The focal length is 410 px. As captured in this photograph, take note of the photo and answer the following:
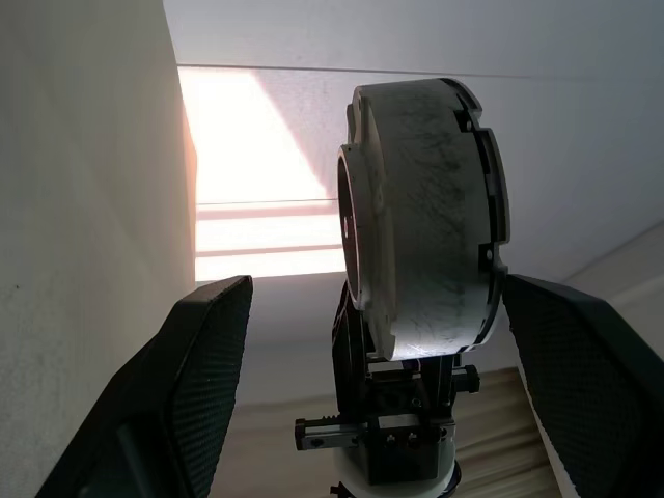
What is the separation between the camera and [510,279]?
0.087m

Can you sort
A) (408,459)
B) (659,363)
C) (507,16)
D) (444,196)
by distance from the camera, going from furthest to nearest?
(507,16)
(408,459)
(444,196)
(659,363)

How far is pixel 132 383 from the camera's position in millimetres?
62

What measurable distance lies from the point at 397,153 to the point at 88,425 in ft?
0.262

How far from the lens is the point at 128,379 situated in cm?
6.5

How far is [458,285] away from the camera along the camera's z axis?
0.309 ft

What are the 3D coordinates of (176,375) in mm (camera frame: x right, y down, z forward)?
(-24, 19, 63)

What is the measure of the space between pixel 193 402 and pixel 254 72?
943 mm

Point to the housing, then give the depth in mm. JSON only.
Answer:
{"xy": [415, 208], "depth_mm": 92}

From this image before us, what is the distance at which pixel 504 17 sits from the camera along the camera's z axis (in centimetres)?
84.6

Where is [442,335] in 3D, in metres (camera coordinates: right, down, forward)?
(0.027, 0.021, 0.101)

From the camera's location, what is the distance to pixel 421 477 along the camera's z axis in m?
0.189

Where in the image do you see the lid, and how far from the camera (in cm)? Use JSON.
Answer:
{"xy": [491, 208], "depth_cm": 9.1}

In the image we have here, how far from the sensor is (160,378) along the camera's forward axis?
0.205ft

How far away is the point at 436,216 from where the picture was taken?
0.300 ft

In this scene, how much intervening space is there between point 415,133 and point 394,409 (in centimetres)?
13.3

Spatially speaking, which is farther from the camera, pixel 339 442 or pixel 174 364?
pixel 339 442

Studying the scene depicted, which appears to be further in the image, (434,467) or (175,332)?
(434,467)

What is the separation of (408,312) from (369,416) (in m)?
0.106
